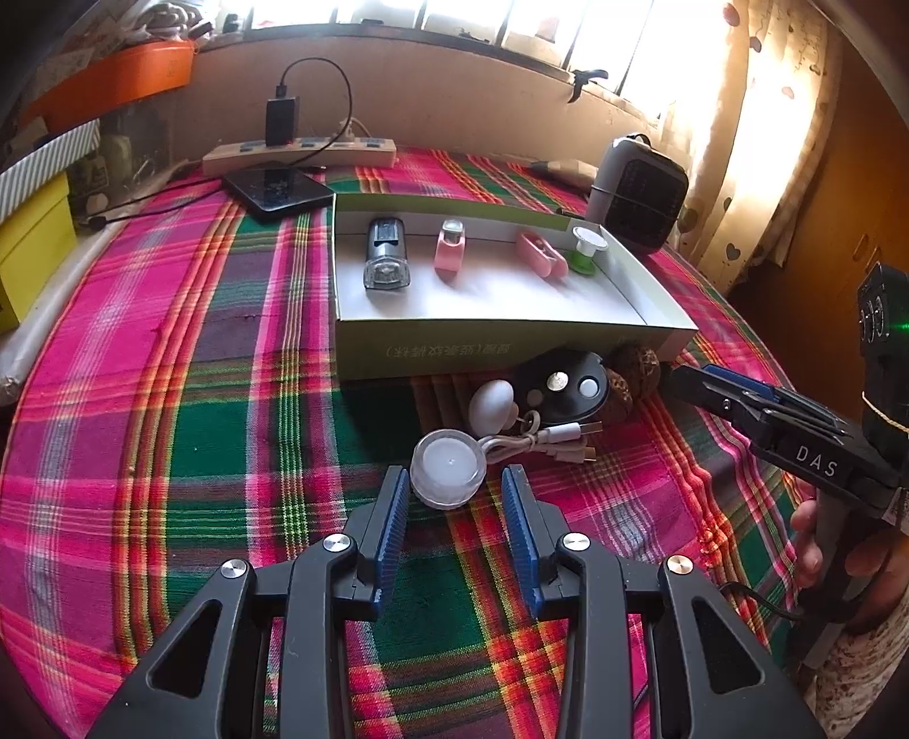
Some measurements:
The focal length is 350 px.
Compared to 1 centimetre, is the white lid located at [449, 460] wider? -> yes
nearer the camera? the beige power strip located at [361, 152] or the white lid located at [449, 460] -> the white lid
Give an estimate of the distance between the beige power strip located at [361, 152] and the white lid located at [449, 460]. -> 399 millimetres
